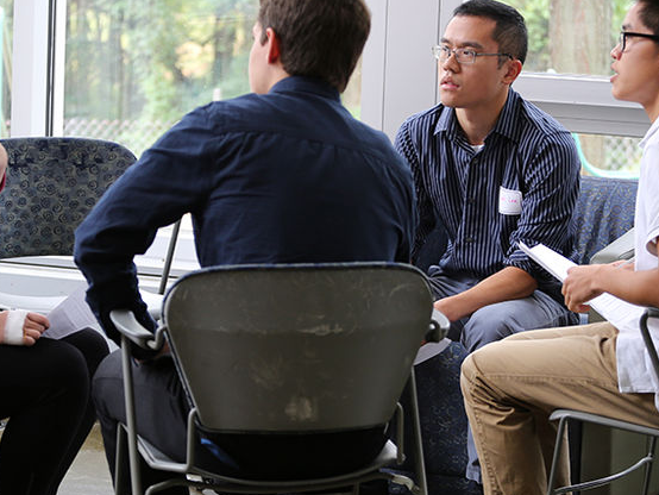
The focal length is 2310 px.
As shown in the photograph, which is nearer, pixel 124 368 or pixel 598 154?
pixel 124 368

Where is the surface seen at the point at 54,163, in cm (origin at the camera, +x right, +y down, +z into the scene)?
(-77, -23, 644)

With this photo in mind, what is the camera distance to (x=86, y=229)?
368 centimetres

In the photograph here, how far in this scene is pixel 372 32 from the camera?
773cm

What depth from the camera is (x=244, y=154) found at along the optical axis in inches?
141

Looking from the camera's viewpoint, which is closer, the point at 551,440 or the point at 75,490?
the point at 551,440

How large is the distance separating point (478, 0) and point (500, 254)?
0.70m

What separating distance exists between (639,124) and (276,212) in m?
4.00

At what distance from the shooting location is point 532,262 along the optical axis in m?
5.72

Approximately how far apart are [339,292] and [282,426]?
0.27m

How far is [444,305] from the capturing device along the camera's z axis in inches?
225

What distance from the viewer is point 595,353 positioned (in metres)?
4.41

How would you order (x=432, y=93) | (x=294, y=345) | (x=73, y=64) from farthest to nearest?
(x=73, y=64)
(x=432, y=93)
(x=294, y=345)

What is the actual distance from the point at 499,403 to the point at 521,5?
320 centimetres

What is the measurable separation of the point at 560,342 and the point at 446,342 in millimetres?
241

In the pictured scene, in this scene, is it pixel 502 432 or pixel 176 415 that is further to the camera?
pixel 502 432

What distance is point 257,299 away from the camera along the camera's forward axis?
10.8ft

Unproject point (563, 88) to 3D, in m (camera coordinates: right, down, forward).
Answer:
(0.76, -0.52, 7.52)

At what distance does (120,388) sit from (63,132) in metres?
5.14

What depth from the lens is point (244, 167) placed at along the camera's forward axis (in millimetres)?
3583

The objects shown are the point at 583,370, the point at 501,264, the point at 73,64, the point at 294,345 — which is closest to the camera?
the point at 294,345

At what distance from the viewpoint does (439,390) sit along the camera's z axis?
5.82m

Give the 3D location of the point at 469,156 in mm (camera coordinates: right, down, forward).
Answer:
(367, -239, 6064)
